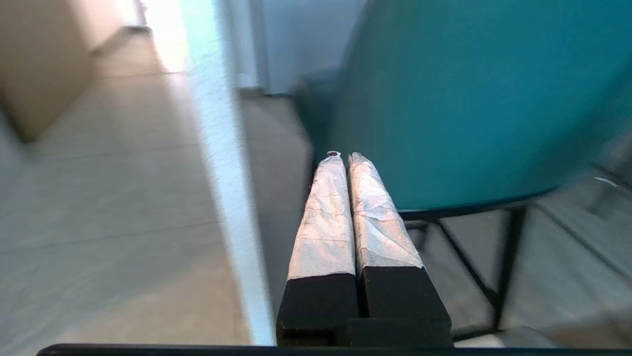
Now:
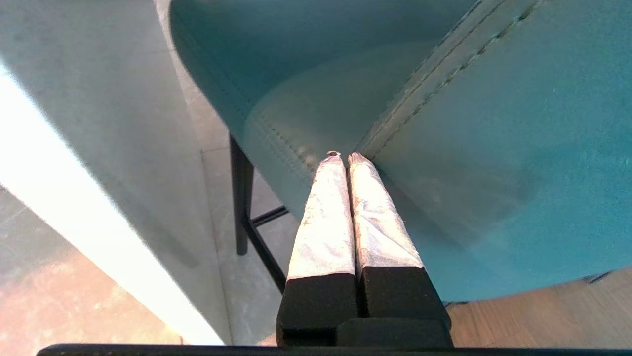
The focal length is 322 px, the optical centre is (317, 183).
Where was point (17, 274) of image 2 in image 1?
[135, 291]
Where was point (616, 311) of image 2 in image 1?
out of view
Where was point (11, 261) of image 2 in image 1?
[131, 282]
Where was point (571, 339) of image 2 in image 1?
out of view
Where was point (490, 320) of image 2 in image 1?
out of view
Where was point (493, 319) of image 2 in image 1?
out of view
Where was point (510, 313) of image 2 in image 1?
out of view
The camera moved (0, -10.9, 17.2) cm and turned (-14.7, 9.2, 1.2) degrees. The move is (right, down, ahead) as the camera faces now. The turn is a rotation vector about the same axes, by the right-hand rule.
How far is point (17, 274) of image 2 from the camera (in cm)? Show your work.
In image 1: (135, 291)
Lens distortion: small
Corrected for the turn = (135, 291) rotated by (14.7, -9.2, -1.2) degrees = (74, 216)
Parallax in y = 216 − 274 = -58 px
Pixels from centre = 216 − 183 = 33 px
Depth = (focal length × move down − pixels from centre × move ahead) / parallax = (322 × (-10.9) − 33 × 17.2) / (-58) = (-3509.8 − 567.6) / (-58) = -4077.4 / (-58) = 70.3 cm
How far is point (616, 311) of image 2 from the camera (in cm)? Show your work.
In image 1: out of view, so can't triangulate
Depth ≈ 80.6 cm
